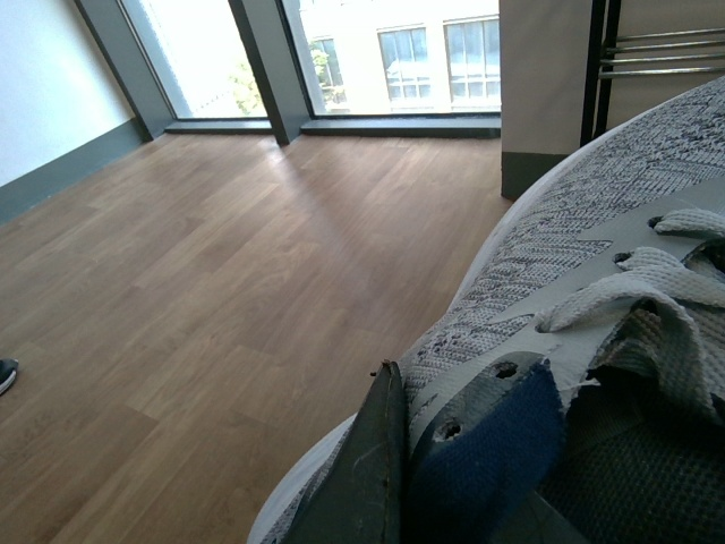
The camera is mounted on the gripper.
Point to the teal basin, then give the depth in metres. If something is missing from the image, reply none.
none
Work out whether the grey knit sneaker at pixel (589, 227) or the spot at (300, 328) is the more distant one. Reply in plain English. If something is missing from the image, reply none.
When the grey knit sneaker at pixel (589, 227) and the spot at (300, 328) are compared by camera distance, the farther is the spot at (300, 328).
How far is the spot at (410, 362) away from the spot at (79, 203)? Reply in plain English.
The straight-line distance between the spot at (410, 362) and the spot at (79, 203) is 2.04 m.
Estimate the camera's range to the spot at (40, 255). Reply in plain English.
The range from the camera to the spot at (40, 255) is 1.49 m.
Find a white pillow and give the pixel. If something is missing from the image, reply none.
none
